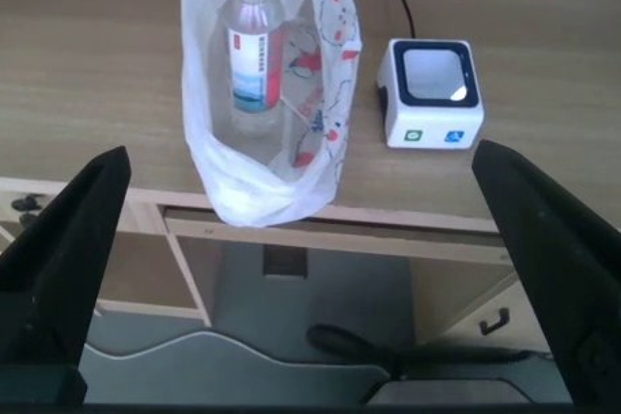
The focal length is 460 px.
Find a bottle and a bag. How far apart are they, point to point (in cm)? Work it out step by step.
Bottle: at (253, 14), depth ≈ 37.5 cm
Bag: at (262, 196), depth ≈ 40.6 cm
Difference across the image ≈ 15.2 cm
Depth difference = 40.6 − 37.5 = 3.1 cm
Total distance = √(difference across the image² + depth difference²) = √(15.2² + 3.1²) = 15.5 cm
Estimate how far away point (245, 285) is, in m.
1.14
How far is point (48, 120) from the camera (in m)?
0.53
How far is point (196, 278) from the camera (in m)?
0.83
